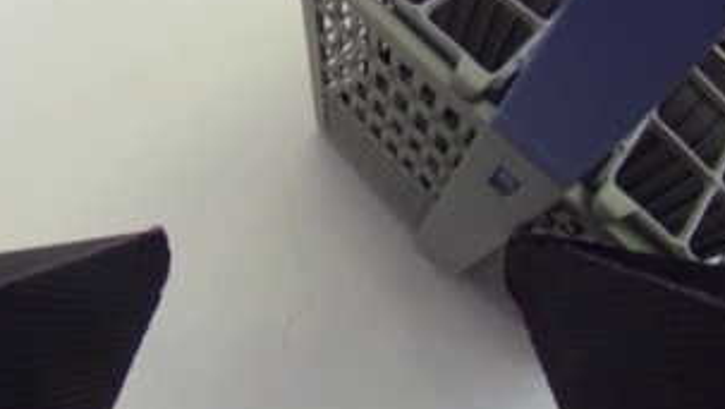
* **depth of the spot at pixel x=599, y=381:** 7.7 cm
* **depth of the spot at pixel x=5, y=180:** 20.5 cm
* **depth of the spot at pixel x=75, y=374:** 7.1 cm
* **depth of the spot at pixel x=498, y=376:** 19.4 cm
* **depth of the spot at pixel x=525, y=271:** 10.4 cm
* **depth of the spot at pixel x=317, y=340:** 19.6 cm
